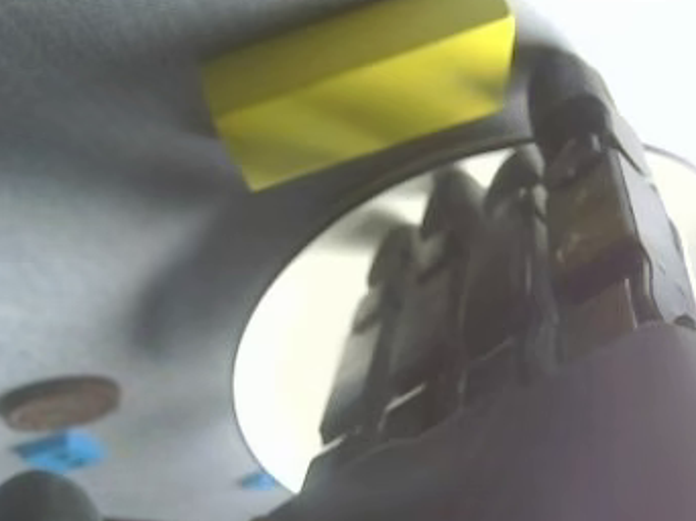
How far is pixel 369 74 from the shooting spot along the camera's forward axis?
13.4cm

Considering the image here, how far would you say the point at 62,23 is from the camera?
0.413 ft

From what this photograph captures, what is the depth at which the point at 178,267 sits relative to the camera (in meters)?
0.200

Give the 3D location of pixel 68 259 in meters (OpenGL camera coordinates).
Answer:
(-0.076, 0.000, -0.183)

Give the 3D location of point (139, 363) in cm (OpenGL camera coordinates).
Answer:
(-7.9, -3.9, -25.2)

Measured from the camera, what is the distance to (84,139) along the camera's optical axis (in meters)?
0.149

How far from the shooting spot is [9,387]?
0.245 metres

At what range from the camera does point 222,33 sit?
136 millimetres

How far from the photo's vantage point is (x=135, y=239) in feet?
0.599

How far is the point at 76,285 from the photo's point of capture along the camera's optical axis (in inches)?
7.71

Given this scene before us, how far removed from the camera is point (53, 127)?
0.145m
